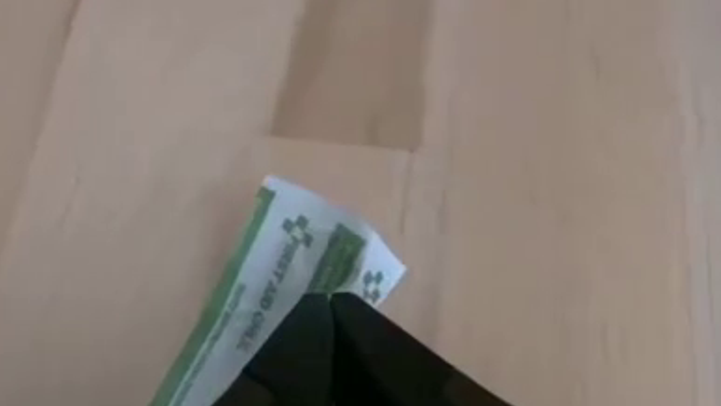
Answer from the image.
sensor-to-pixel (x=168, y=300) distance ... 10.8 centimeters
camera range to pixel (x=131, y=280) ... 10.9 centimeters
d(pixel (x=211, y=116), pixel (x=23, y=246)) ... 4.5 centimeters
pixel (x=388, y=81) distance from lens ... 12.5 centimeters
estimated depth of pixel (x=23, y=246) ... 10.9 centimeters
